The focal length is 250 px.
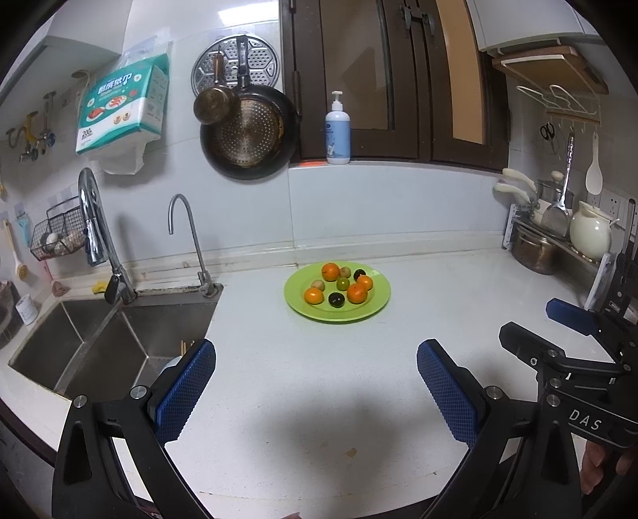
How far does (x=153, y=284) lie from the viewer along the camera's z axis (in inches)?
23.15

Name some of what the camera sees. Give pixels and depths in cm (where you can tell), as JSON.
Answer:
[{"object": "soap bottle", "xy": [338, 132], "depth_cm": 50.3}, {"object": "green plate", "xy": [375, 309], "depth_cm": 43.2}, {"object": "steel sink", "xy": [95, 343]}, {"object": "cream jug", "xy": [589, 236]}]

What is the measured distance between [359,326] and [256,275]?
0.985 ft

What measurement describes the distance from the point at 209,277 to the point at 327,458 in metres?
0.47

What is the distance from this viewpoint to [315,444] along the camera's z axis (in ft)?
0.78

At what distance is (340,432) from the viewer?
0.818ft

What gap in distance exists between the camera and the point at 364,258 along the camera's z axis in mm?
647

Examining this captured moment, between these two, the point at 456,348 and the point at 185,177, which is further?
the point at 185,177

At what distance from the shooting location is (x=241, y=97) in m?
0.40

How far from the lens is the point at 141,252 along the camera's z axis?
0.58 metres

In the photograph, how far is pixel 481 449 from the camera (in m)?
0.04

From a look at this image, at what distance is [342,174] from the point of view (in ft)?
1.80

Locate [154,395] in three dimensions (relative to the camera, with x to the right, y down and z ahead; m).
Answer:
(-0.057, 0.044, 0.065)

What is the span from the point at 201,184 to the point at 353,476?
0.63 m

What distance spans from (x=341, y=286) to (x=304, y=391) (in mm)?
248

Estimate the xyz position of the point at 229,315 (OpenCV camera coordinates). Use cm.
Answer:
(-17.3, 8.8, 46.4)

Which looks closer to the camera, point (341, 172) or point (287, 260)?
point (341, 172)

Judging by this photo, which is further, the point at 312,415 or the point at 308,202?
the point at 308,202
